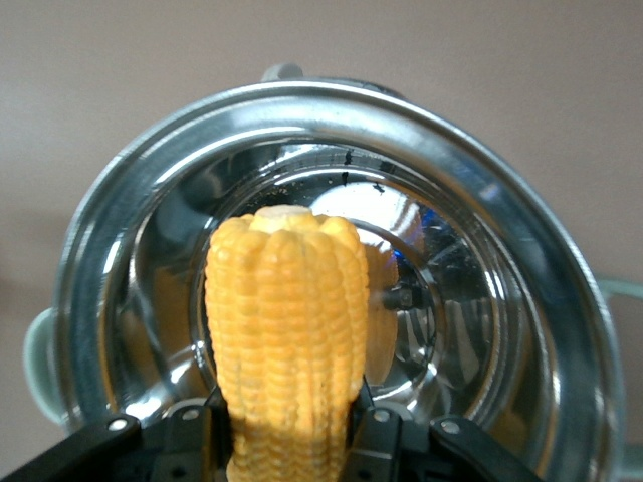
Input: Calculate the distance from the point at x=468, y=256 to the point at x=87, y=184. In millimeters, please.
Output: 321 mm
Input: From the viewpoint of this shot, is the corn under 200 mm away? Write 1 for yes and 0 for no. (Use "not visible" if it's out of view.)
Output: 1
Input: Please determine how far apart the point at x=109, y=397 and the point at x=75, y=182 are. In millimeters, please.
Output: 235 mm
